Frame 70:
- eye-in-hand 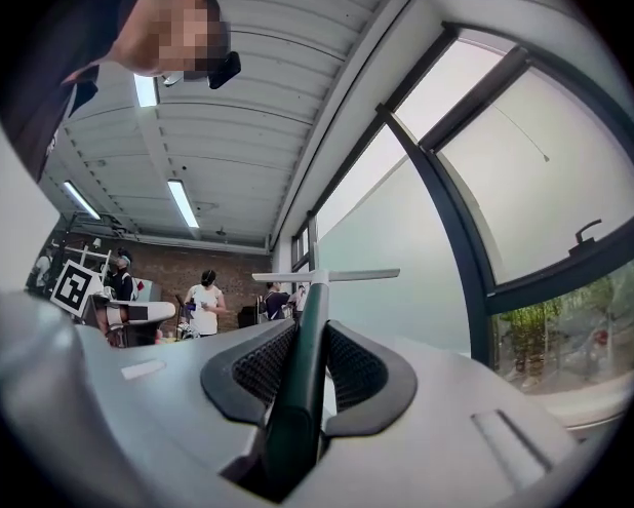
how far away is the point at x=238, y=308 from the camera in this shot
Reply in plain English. The distance from the camera to the point at x=238, y=308 is 10.0 feet.
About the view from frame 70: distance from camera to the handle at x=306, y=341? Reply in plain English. The handle at x=306, y=341 appears at a camera distance of 0.3 feet.
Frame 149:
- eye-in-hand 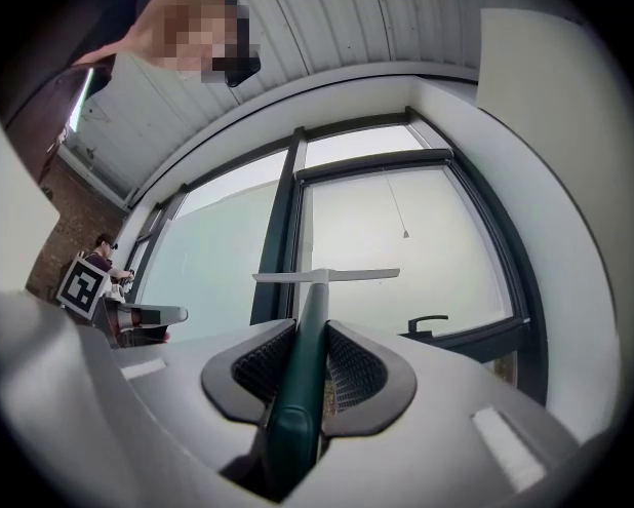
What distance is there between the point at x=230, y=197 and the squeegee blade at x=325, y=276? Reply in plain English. The Euclidean distance from the point at x=230, y=197 to the squeegee blade at x=325, y=276 measures 3.8 feet.
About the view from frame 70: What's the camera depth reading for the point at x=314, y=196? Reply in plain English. The estimated depth of the point at x=314, y=196 from the camera is 6.6 feet.
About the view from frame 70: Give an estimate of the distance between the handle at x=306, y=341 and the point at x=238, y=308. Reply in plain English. The 3D distance between the handle at x=306, y=341 and the point at x=238, y=308 comes to 11.7 feet.
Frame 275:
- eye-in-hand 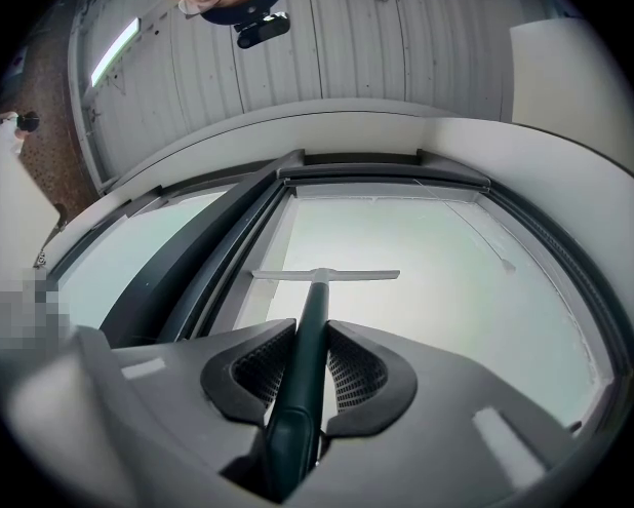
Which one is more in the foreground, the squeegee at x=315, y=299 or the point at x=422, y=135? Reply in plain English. Of the squeegee at x=315, y=299 and the point at x=422, y=135, nearest the camera position is the squeegee at x=315, y=299.
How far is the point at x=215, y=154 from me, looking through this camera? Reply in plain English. The point at x=215, y=154 is at a depth of 3.3 feet.
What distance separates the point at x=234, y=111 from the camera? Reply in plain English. The point at x=234, y=111 lies at roughly 3.3 feet from the camera.
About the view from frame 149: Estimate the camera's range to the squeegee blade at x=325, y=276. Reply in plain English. The camera's distance to the squeegee blade at x=325, y=276 comes out to 0.5 feet.
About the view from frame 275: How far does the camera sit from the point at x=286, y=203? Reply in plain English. The point at x=286, y=203 lies at roughly 1.5 feet from the camera.
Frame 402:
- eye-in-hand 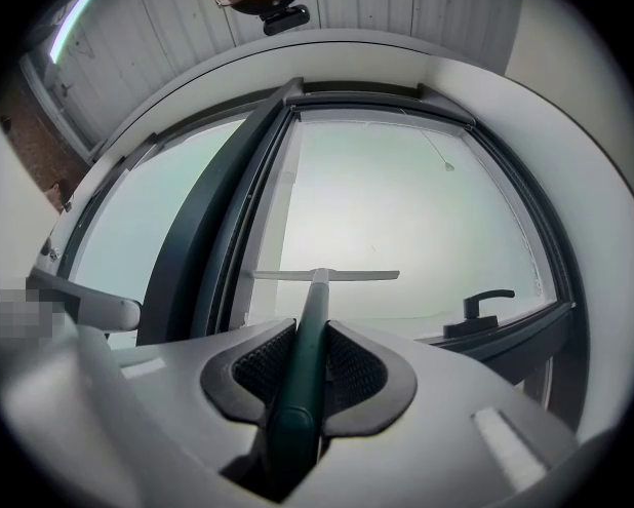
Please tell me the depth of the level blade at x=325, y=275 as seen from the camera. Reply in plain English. Looking through the camera, the level blade at x=325, y=275 is about 0.5 feet away.
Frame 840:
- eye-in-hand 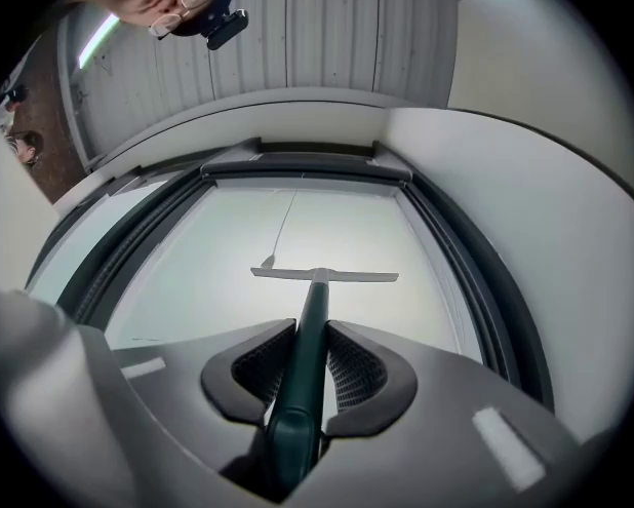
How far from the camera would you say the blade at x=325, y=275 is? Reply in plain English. The blade at x=325, y=275 sits 0.5 feet from the camera.
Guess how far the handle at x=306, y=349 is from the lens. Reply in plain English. The range from the camera to the handle at x=306, y=349 is 0.3 feet.
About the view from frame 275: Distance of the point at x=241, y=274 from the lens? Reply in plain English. Along the camera's viewing axis, the point at x=241, y=274 is 0.7 feet out.
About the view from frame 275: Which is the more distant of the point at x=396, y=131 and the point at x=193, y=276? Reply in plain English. Checking the point at x=396, y=131 against the point at x=193, y=276, the farther from the camera turns out to be the point at x=396, y=131.
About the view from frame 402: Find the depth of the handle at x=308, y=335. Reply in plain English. The distance from the camera to the handle at x=308, y=335 is 0.3 feet.
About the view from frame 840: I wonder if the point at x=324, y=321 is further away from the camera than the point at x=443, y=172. No.
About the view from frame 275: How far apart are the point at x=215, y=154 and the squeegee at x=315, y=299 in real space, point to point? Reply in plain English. Going straight from the point at x=215, y=154 to the squeegee at x=315, y=299 covers 4.9 feet.
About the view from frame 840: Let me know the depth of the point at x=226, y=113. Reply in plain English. As far as I can tell, the point at x=226, y=113 is 2.7 feet from the camera.
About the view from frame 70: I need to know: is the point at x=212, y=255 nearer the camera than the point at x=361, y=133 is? No.
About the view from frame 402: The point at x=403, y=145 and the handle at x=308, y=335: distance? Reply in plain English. The straight-line distance between the point at x=403, y=145 and the handle at x=308, y=335 is 2.0 feet.
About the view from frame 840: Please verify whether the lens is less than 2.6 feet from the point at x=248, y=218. Yes.
